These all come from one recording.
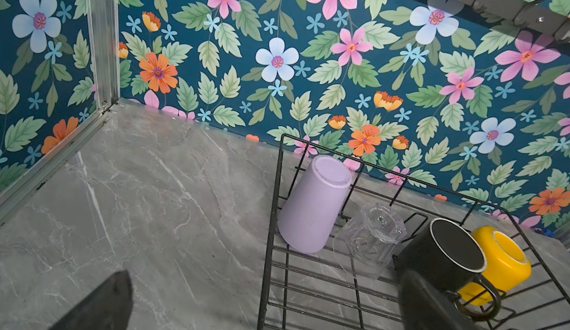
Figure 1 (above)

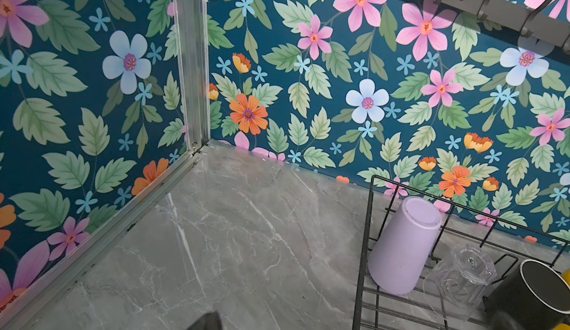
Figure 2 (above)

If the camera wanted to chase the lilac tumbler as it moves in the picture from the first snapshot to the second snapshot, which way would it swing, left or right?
right

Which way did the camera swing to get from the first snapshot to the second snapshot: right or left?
left

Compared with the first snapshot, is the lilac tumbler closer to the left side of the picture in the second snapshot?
no

